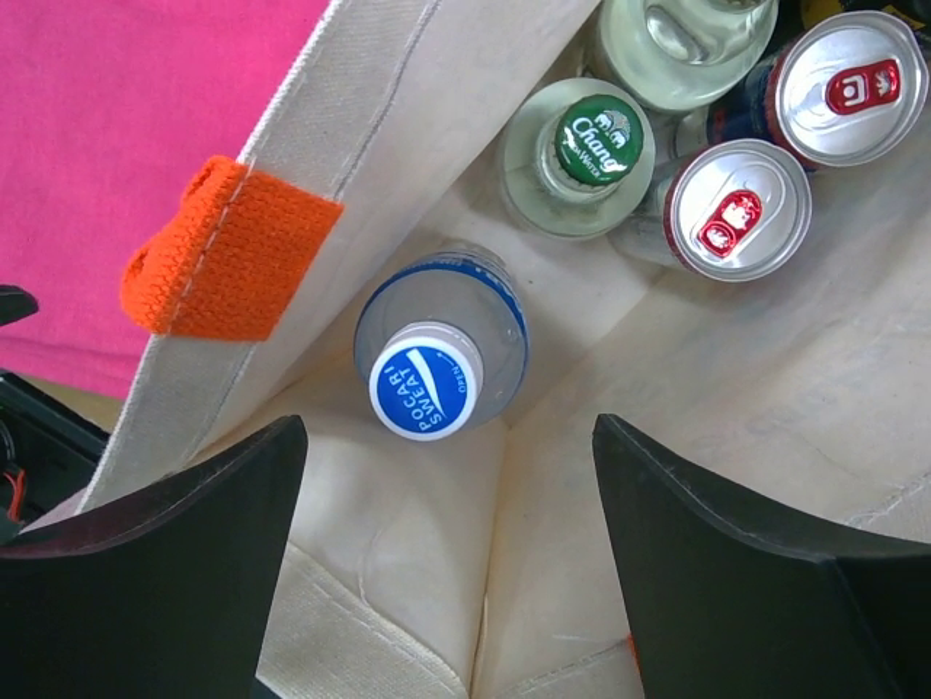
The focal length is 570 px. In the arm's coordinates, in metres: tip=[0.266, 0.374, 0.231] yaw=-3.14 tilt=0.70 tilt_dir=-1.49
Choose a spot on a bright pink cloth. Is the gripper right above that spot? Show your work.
Bright pink cloth: at (124, 93)
Going straight down, the gripper lands at: (448, 420)
Error right in the picture ≈ -0.196 m
Error up in the picture ≈ 0.134 m
Picture right, in the arm's axes = (cos(yaw), sin(yaw)) = (cos(-3.14), sin(-3.14)) = (-1.000, -0.002)
Picture up, in the arm's axes = (-sin(yaw), cos(yaw)) = (0.002, -1.000)
Move = error right × picture right + error up × picture up = -0.196 × (-1.000, -0.002) + 0.134 × (0.002, -1.000) = (0.196, -0.134) m
Target = tip + move = (0.266, 0.374) + (0.196, -0.134) = (0.462, 0.240) m
Length of the move = √(0.196² + (-0.134)²) = 0.237 m
Lined up (within 0.02 m)? 0.237 ≥ 0.02, so no
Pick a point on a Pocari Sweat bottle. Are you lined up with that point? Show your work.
Pocari Sweat bottle: at (441, 334)
Going straight down, the gripper lands at: (448, 420)
Error right in the picture ≈ -0.002 m
Error up in the picture ≈ 0.023 m
Picture right, in the arm's axes = (cos(yaw), sin(yaw)) = (cos(-3.14), sin(-3.14)) = (-1.000, -0.002)
Picture up, in the arm's axes = (-sin(yaw), cos(yaw)) = (0.002, -1.000)
Move = error right × picture right + error up × picture up = -0.002 × (-1.000, -0.002) + 0.023 × (0.002, -1.000) = (0.002, -0.023) m
Target = tip + move = (0.266, 0.374) + (0.002, -0.023) = (0.268, 0.351) m
Length of the move = √(0.002² + (-0.023)²) = 0.023 m
Lined up (within 0.02 m)? 0.023 ≥ 0.02, so no
